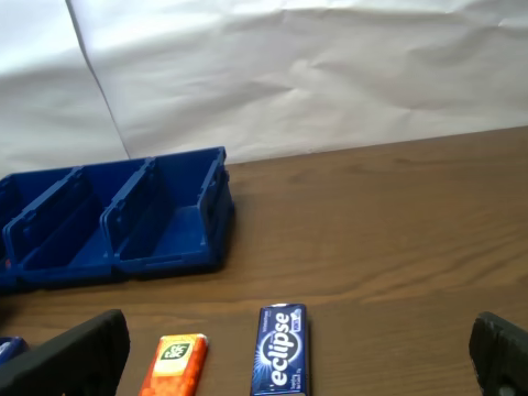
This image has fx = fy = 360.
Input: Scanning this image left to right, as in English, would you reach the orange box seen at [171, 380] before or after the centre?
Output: before
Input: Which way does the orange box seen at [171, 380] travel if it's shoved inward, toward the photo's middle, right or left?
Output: right
